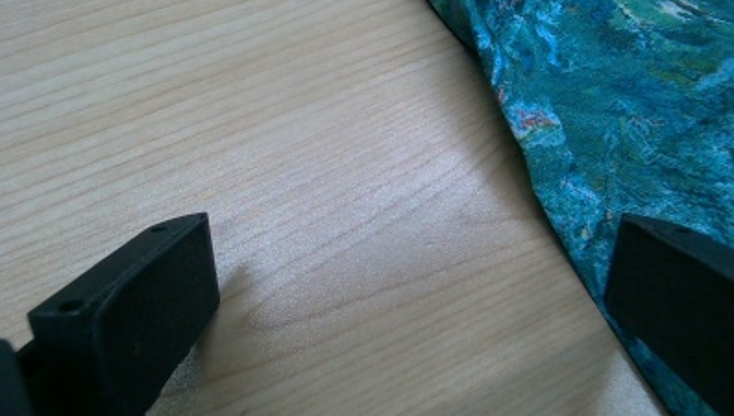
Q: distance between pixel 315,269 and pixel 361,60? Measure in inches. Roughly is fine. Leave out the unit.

3

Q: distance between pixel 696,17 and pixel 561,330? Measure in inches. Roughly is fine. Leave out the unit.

5

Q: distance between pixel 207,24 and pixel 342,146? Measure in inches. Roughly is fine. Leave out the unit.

3

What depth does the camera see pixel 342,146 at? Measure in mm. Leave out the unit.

115

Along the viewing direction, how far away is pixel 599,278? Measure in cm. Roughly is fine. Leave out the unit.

10

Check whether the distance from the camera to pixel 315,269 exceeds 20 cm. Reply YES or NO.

NO

